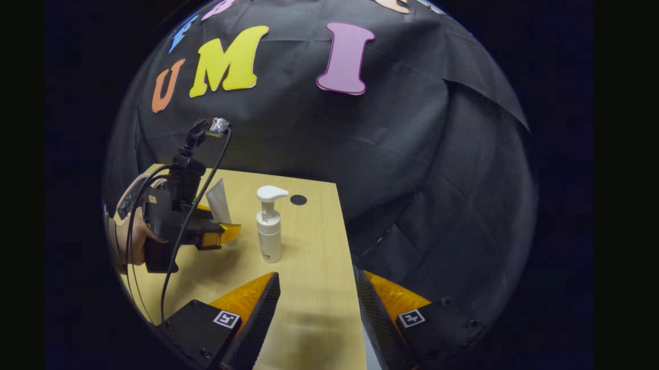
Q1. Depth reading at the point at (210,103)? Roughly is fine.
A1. Roughly 50 cm.

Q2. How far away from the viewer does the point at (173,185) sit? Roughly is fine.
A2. Roughly 18 cm.

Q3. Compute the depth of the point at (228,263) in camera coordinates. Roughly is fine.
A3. Roughly 32 cm.

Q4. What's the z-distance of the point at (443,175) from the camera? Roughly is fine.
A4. Roughly 64 cm.

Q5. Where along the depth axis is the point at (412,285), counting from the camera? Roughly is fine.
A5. Roughly 69 cm.

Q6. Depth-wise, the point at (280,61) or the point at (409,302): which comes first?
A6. The point at (409,302).

